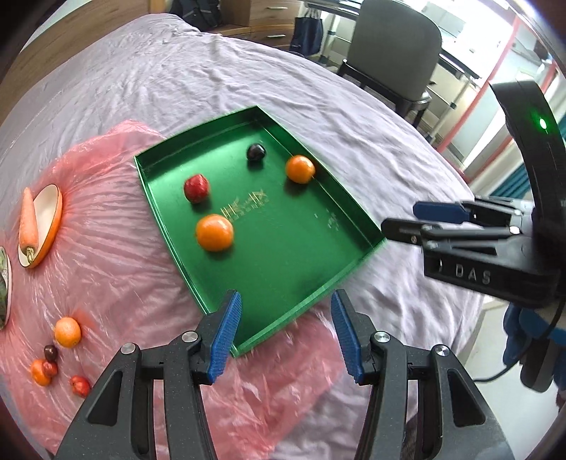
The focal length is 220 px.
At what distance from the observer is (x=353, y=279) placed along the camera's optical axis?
0.25m

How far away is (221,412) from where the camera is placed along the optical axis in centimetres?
15.8

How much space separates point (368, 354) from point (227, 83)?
20.39 inches

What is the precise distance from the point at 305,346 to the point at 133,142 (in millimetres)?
398

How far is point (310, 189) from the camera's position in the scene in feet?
0.97

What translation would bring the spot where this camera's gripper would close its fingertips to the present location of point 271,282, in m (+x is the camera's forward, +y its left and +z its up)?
(0.108, 0.013, -0.014)

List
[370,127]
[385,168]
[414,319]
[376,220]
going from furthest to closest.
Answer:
[370,127] → [385,168] → [376,220] → [414,319]

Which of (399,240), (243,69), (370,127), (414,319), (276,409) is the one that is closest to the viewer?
(399,240)

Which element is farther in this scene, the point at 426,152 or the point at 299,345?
the point at 426,152

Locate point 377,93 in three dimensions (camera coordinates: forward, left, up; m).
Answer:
(0.835, -0.472, 0.725)

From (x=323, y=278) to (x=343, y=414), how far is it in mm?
172

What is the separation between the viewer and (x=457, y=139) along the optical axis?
4.918 ft

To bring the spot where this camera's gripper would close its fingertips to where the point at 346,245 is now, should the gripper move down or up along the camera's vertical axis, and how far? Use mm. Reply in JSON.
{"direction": "up", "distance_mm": 26}

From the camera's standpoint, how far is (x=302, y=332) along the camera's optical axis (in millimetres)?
219

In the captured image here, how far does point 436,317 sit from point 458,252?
0.723 ft

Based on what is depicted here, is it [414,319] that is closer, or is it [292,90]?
[414,319]

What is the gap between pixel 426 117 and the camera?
3.639ft

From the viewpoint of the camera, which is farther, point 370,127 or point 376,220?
point 370,127

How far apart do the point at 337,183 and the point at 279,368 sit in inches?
9.14

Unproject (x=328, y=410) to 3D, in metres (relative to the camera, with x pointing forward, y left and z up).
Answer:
(0.185, -0.050, -0.195)

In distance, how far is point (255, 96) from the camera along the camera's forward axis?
0.37m

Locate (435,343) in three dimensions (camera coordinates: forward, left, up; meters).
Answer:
(0.213, -0.204, -0.141)

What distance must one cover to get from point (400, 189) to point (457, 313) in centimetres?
21.7

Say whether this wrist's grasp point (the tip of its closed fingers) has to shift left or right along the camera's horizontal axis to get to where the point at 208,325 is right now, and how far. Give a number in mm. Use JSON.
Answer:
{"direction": "left", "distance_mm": 32}

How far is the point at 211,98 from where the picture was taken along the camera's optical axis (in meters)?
0.35

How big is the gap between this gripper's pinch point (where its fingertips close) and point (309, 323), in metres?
0.11

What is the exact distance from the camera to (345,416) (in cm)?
18.4
